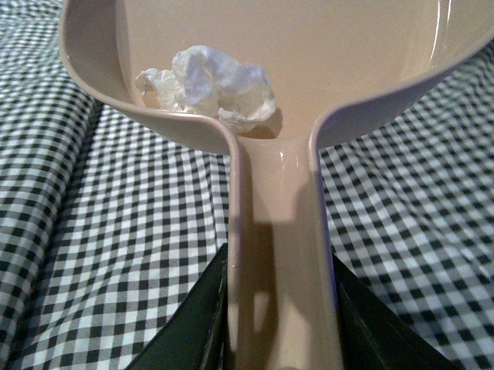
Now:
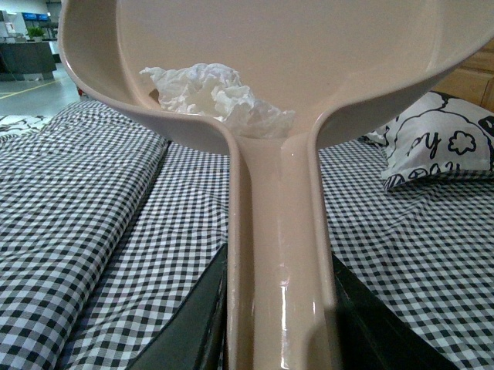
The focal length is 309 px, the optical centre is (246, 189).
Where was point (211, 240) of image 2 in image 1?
[197, 166]
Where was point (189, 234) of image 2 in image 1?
[165, 161]
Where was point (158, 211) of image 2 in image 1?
[116, 133]
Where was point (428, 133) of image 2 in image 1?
out of view
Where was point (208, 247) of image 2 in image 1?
[195, 176]
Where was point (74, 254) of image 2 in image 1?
out of view
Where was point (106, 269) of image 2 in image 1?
[56, 233]
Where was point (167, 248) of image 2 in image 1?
[137, 187]
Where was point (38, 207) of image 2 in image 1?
out of view
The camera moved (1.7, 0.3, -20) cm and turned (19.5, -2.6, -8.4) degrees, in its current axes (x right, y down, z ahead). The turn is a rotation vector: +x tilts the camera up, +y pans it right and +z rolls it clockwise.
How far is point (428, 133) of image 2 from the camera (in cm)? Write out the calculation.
Match in image 1: out of view, so can't triangulate
Depth ≈ 79.1 cm
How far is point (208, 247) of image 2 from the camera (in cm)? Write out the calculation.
Match in image 1: (195, 176)
Lens distortion: small
Without the rotation = (195, 176) rotated by (-19.5, 2.6, 8.4) degrees = (202, 277)
Disparity in y = 277 - 247 = 30 px
Pixels from centre = 277 - 189 = 88 px
Depth = (focal length · move down - pixels from centre · move ahead) / disparity = (309 · 0.3 - 88 · (-20)) / 30 = (92.7 - (-1760)) / 30 = 1852.7 / 30 = 61.8 cm
